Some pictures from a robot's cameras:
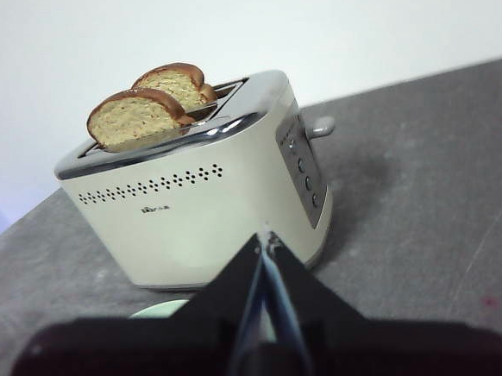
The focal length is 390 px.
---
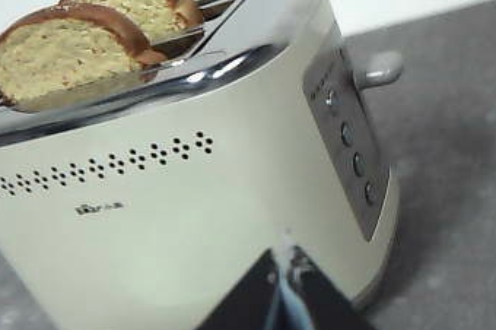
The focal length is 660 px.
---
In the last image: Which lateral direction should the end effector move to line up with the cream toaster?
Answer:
Left
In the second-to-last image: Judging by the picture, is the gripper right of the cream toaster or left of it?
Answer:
Right
